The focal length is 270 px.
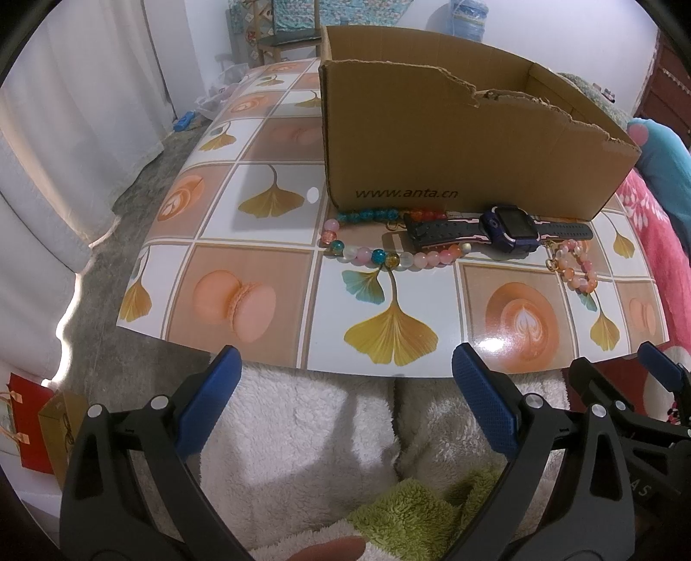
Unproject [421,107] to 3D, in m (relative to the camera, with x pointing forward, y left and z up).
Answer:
(0.129, -0.043, 0.099)

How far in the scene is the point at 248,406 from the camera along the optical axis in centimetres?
16.0

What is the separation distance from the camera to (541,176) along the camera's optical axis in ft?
0.575

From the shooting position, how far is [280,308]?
6.86 inches

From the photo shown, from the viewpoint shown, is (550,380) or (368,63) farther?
(550,380)

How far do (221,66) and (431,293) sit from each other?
6.012 feet

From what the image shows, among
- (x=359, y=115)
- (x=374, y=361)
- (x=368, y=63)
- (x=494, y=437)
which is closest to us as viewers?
(x=494, y=437)

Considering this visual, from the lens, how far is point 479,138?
0.483 feet

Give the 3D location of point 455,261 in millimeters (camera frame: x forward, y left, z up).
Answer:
(192, -82, 11)

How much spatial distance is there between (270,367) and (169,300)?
0.098 metres

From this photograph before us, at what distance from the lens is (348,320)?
170 millimetres

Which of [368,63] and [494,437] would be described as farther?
[368,63]

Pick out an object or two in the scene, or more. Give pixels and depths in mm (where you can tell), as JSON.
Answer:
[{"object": "tiled-pattern table", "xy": [259, 297], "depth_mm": 178}, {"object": "long multicoloured bead strand", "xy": [379, 257]}, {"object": "red gift bag", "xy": [21, 423]}, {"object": "dark blue smartwatch", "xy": [509, 226], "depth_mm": 185}, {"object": "small pink-orange bead bracelet", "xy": [576, 268]}, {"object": "open cardboard box", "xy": [453, 143], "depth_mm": 152}]

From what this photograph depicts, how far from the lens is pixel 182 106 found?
1.104 metres

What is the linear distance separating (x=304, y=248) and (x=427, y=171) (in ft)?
0.350

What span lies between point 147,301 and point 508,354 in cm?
28.0

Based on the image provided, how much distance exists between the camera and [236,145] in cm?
26.3

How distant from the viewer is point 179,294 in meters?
0.177
